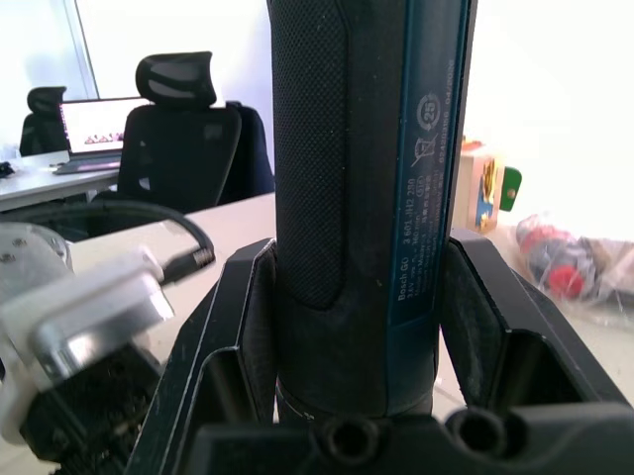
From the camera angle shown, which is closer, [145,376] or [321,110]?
[321,110]

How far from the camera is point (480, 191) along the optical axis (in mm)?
554

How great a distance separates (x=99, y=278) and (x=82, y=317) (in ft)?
0.038

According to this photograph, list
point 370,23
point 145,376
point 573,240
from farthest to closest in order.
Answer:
point 573,240 > point 145,376 > point 370,23

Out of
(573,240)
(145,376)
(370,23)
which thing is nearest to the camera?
(370,23)

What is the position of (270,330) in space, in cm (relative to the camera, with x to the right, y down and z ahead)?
(-1.1, 2.1, 8.6)

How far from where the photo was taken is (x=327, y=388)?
0.273ft

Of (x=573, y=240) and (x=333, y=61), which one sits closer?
(x=333, y=61)

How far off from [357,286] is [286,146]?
3.0 cm

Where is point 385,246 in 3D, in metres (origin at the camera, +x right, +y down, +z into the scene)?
(0.012, 0.002, 0.071)

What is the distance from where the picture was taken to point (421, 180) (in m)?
0.069

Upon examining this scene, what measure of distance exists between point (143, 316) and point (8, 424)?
74 millimetres

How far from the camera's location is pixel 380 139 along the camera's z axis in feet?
0.213

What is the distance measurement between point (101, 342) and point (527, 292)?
0.354 feet

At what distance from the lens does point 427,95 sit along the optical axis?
0.213ft

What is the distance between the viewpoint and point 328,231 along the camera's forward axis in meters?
0.072

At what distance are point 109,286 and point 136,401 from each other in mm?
67

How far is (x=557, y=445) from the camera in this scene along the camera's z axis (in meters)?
0.052

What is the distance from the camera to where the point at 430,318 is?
0.082 metres

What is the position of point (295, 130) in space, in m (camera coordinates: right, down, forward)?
(-0.004, -0.020, 0.072)

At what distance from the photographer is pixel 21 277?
0.163 metres

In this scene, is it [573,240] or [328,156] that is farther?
[573,240]

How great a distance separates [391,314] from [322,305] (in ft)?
0.045
